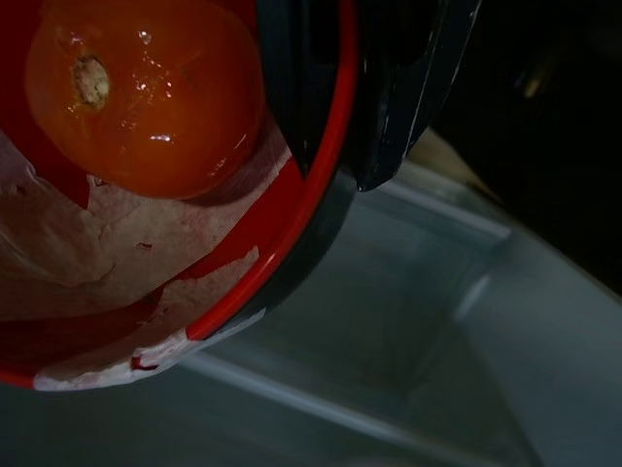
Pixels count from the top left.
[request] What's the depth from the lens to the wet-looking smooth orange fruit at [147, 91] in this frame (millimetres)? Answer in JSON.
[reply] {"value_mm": 90}
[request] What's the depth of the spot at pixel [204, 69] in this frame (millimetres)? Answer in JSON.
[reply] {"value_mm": 91}
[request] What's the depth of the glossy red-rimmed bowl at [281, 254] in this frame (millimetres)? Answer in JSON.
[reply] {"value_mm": 65}
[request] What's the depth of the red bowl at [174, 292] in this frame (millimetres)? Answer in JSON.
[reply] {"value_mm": 127}
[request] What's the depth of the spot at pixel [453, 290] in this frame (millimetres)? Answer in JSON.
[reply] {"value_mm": 484}
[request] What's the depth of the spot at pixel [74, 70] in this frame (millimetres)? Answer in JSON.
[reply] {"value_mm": 95}
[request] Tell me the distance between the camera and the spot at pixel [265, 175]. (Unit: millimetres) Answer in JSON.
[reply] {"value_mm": 126}
